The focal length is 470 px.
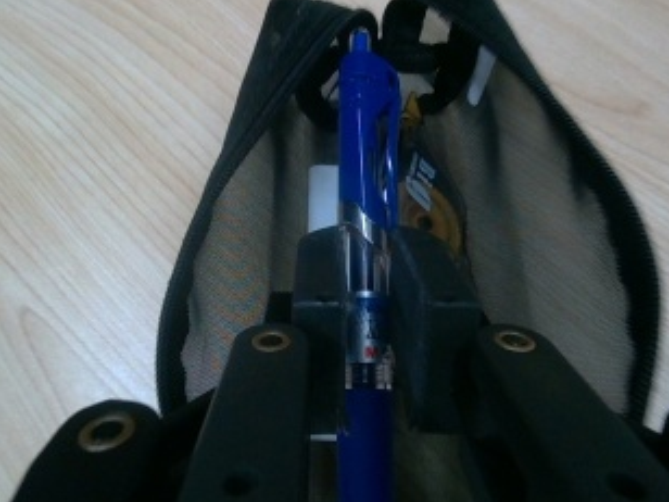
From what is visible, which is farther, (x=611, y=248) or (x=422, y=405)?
(x=611, y=248)

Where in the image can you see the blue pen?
(370, 151)

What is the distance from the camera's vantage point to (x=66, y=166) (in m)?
0.196

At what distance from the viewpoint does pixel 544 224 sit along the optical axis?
174 mm

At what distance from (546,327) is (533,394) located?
0.366ft

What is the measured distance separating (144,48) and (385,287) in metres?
0.177

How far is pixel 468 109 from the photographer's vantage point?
190mm

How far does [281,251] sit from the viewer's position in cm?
18.0

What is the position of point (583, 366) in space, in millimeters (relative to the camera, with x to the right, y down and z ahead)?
(82, 38, 159)

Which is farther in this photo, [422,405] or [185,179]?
[185,179]

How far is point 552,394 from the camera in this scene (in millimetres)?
62

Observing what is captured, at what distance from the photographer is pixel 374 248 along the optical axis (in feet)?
0.350

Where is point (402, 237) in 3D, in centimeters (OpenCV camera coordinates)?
(1.5, -0.3, 10.3)

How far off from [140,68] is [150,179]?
5.7 centimetres

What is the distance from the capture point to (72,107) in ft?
0.670

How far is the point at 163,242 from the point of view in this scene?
0.598 ft

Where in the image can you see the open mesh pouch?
(218, 235)

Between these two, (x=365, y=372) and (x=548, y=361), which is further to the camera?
(x=365, y=372)

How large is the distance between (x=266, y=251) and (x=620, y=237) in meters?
0.128
